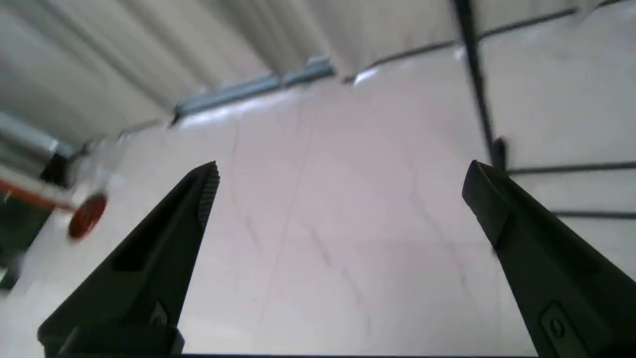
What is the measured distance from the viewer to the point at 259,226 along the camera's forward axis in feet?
4.758

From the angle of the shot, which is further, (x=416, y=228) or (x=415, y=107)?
(x=415, y=107)

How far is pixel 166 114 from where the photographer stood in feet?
7.474

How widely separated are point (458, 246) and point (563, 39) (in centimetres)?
86.6

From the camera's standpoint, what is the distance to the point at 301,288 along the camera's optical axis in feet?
3.907

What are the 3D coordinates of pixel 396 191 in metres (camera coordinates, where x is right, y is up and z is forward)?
(0.296, -0.043, 1.205)

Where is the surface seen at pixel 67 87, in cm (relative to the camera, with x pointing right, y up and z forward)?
(-174.6, 64.9, 224.3)

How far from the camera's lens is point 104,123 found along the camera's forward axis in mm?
2621

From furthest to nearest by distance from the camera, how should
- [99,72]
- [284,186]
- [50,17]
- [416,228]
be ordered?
[99,72], [50,17], [284,186], [416,228]

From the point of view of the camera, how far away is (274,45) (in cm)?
158.1

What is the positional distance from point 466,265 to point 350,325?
409mm

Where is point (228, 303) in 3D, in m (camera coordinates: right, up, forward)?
(-0.360, -0.506, 1.316)

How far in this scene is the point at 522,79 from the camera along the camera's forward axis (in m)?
1.179

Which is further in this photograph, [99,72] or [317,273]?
[99,72]

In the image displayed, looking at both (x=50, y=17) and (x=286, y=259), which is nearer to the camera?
(x=286, y=259)

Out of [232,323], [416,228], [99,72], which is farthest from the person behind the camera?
[99,72]

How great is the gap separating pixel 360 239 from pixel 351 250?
0.051 metres

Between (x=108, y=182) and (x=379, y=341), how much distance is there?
7.579ft

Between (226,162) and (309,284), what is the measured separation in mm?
925

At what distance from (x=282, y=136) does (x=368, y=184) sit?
605 millimetres

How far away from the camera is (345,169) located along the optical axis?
1.375m

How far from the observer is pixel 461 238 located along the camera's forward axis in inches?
39.77

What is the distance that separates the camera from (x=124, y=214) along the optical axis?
207.6cm
